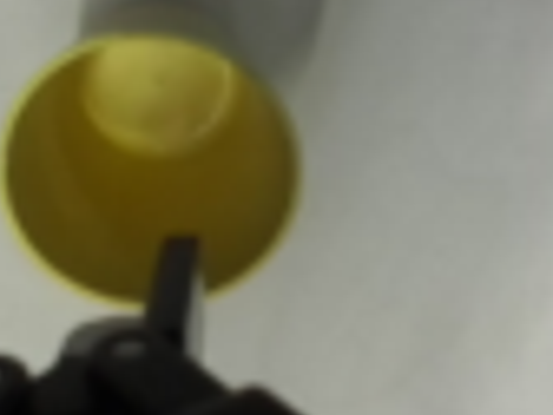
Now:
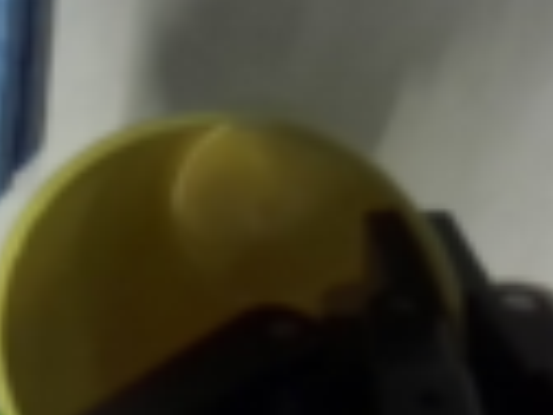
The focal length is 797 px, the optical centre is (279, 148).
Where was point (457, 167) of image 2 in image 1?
hidden
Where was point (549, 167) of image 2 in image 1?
[294, 233]
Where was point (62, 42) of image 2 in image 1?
out of view
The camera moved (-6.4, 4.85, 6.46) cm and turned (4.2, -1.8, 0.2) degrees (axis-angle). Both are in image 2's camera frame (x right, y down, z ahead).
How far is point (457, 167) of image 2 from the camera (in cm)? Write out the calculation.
In image 1: hidden, so can't triangulate
Estimated depth ~ 23.2 cm
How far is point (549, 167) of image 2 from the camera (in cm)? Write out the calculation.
In image 1: (294, 233)
Lens distortion: small
With the camera's turn undone = (294, 233) rotated by (-4.2, 1.8, -0.2) degrees = (320, 293)
Shift in x = 320 - 549 = -229 px
Pixels from centre = 320 - 279 = 41 px
Depth = (focal length * move right - pixels from centre * move ahead) / shift = (797 * (-6.4) - 41 * 6.46) / (-229) = (-5100.8 - 264.86) / (-229) = -5365.66 / (-229) = 23.4 cm
